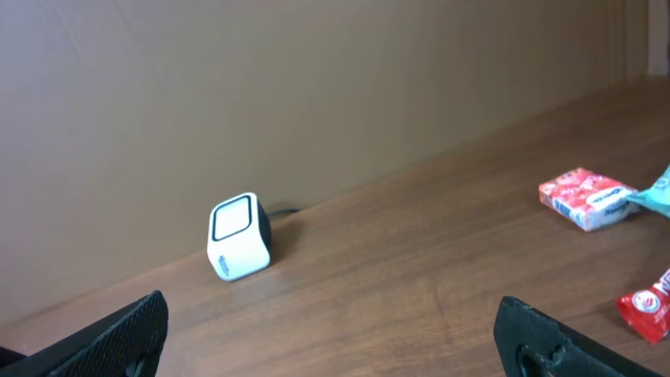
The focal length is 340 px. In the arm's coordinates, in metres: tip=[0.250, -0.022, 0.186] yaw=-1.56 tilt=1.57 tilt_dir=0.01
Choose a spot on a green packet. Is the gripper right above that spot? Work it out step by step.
Green packet: pixel (652, 198)
Where the gripper would land: below the image
Error right in the image ≈ 0.239 m
Error up in the image ≈ 0.197 m
Image right, in the arm's axes = (cos(yaw), sin(yaw)) = (cos(-1.56), sin(-1.56)) = (0.011, -1.000)
Image up, in the arm's axes = (-sin(yaw), cos(yaw)) = (1.000, 0.011)
Move = error right · image right + error up · image up = 0.239 · (0.011, -1.000) + 0.197 · (1.000, 0.011) = (0.200, -0.237) m
Goal = tip + move = (0.250, -0.022) + (0.200, -0.237) = (0.450, -0.259) m
Length of the move = √(0.200² + (-0.237)²) = 0.310 m
Lined up (within 0.02 m)? 0.310 ≥ 0.02, so no
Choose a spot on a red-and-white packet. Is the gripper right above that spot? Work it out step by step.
Red-and-white packet: pixel (643, 305)
Where the gripper would land: below the image
Error right in the image ≈ 0.165 m
Error up in the image ≈ 0.113 m
Image right, in the arm's axes = (cos(yaw), sin(yaw)) = (cos(-1.56), sin(-1.56)) = (0.011, -1.000)
Image up, in the arm's axes = (-sin(yaw), cos(yaw)) = (1.000, 0.011)
Move = error right · image right + error up · image up = 0.165 · (0.011, -1.000) + 0.113 · (1.000, 0.011) = (0.115, -0.164) m
Goal = tip + move = (0.250, -0.022) + (0.115, -0.164) = (0.365, -0.186) m
Length of the move = √(0.115² + (-0.164)²) = 0.200 m
Lined up (within 0.02 m)? 0.200 ≥ 0.02, so no
